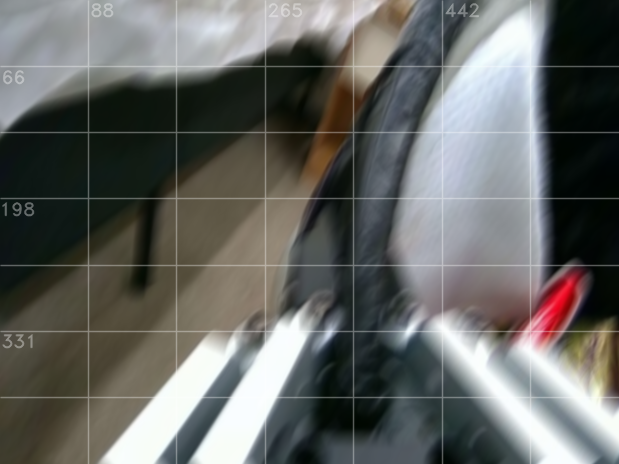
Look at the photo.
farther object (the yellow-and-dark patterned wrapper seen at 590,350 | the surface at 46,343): the surface at 46,343
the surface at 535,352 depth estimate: 3 in
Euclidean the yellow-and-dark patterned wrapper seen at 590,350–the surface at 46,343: 22 in
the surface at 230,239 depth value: 27 in
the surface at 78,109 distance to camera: 9 in
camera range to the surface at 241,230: 29 in
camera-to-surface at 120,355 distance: 17 in
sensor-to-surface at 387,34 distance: 33 in
